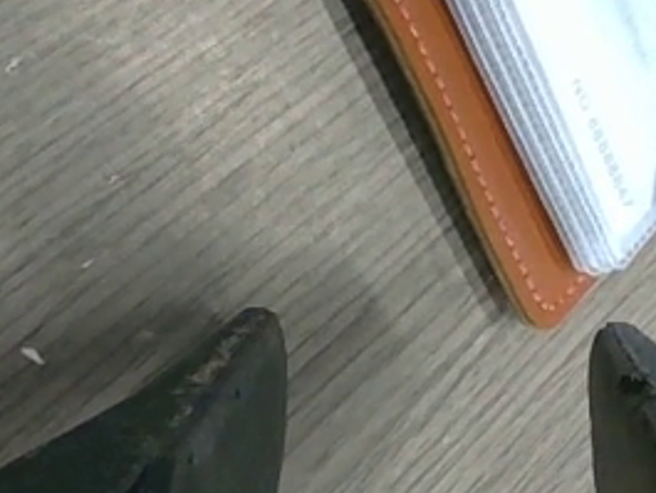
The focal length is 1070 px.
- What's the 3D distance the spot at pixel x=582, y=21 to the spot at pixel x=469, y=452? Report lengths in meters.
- approx 0.075 meters
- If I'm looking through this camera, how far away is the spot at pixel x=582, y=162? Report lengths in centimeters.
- That's 17.0 centimeters.
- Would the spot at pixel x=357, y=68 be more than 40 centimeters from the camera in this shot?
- no
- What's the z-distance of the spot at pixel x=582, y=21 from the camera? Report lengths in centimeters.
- It's roughly 16.6 centimeters from the lens.
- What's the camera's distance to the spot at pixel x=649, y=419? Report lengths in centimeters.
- I'd estimate 10.0 centimeters.
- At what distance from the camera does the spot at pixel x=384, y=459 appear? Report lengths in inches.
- Estimated at 6.8 inches.
